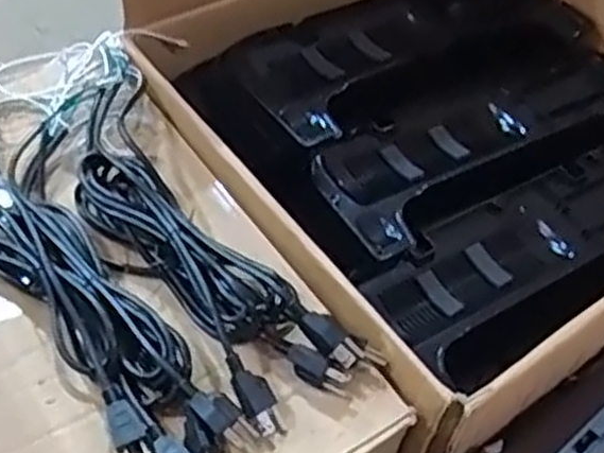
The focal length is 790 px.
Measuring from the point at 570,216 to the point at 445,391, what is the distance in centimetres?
35.9

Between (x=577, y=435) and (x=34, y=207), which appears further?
(x=34, y=207)

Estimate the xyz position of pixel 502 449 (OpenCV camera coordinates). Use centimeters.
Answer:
(17.1, 19.0, 67.0)

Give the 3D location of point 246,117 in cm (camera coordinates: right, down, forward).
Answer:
(-5.6, -11.2, 81.4)

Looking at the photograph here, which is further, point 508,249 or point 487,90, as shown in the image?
point 487,90

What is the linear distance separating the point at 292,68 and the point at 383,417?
0.404 m

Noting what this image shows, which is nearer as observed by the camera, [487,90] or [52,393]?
[52,393]

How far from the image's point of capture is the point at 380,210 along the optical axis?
2.697ft

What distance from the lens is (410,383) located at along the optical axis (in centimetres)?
63.1

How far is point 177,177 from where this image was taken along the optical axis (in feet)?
2.563

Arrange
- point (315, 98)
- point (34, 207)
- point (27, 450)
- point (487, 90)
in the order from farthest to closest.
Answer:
point (487, 90) → point (315, 98) → point (34, 207) → point (27, 450)

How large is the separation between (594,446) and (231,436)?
0.970 ft

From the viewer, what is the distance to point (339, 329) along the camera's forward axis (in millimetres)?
623

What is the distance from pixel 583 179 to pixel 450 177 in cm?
16.6

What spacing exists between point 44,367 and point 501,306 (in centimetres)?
44.0

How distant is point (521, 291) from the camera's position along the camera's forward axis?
81.4 centimetres

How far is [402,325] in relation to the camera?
77.2 centimetres

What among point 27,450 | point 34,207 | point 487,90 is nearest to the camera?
point 27,450

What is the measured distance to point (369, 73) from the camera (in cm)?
87.3

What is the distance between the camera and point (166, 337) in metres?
0.631

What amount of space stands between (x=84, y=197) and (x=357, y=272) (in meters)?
0.272

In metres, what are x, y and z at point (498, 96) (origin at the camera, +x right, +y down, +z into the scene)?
(0.237, -0.158, 0.960)

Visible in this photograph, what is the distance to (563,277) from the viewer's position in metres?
0.822
